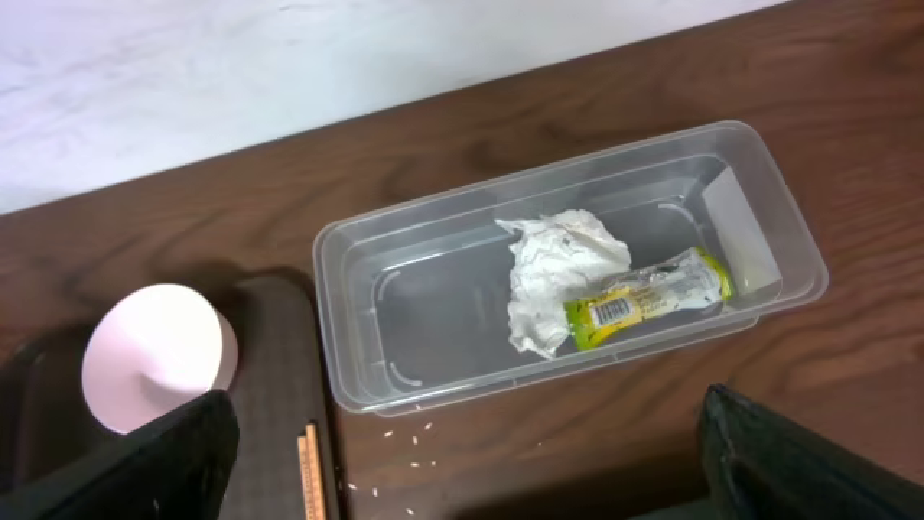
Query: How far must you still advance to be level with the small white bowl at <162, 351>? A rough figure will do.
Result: about 27 cm
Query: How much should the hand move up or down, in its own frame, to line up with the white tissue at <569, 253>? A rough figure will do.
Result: down: 8 cm
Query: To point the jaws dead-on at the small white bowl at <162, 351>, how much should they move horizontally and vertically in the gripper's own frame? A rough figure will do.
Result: left: 26 cm, down: 18 cm
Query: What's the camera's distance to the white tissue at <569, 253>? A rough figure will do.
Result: about 38 cm
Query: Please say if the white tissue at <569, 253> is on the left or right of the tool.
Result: right
